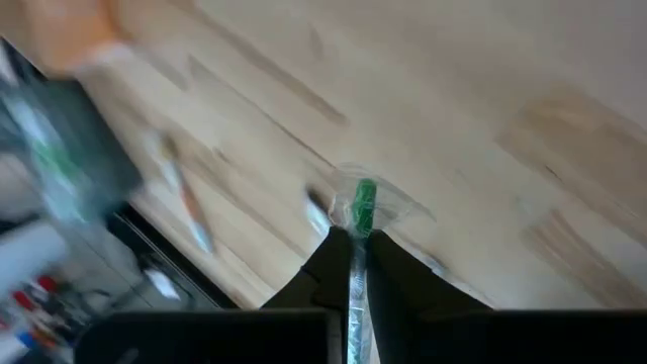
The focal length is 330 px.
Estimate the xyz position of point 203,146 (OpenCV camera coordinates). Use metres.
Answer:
(-0.127, -0.040, 0.339)

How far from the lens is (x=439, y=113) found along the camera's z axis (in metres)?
0.189

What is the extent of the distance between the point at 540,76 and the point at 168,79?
0.306 metres

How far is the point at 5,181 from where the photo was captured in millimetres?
4239

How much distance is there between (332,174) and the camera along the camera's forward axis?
0.853ft

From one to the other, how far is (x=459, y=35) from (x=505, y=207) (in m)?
0.102

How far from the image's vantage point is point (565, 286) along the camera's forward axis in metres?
0.199

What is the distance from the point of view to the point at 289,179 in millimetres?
291

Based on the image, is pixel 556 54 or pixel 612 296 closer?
pixel 556 54

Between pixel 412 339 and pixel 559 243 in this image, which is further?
pixel 559 243

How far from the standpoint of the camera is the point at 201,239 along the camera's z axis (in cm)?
43.5

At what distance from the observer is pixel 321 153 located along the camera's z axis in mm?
254

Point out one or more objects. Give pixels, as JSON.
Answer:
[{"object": "wrapped toothbrush", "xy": [362, 207]}]

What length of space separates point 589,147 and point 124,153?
0.507 m

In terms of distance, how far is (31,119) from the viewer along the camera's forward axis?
1.307ft

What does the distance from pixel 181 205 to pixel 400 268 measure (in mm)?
422

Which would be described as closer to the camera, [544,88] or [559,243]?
[544,88]

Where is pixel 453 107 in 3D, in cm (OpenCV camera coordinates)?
(7.1, -4.3, 18.2)
